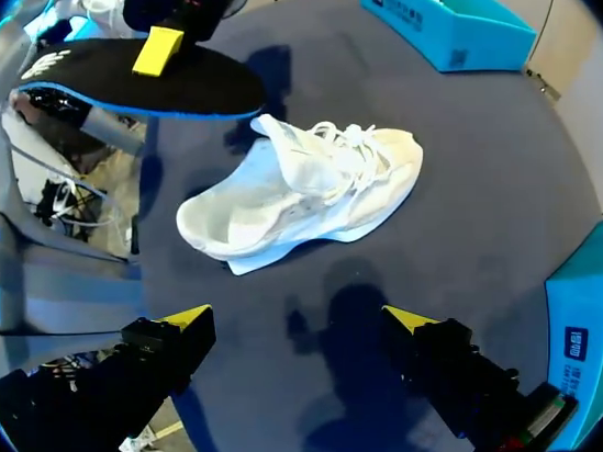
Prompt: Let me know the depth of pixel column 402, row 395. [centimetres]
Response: Roughly 21.7 cm from the viewpoint.

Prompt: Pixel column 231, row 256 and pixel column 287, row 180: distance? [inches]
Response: I get 4.6 in.

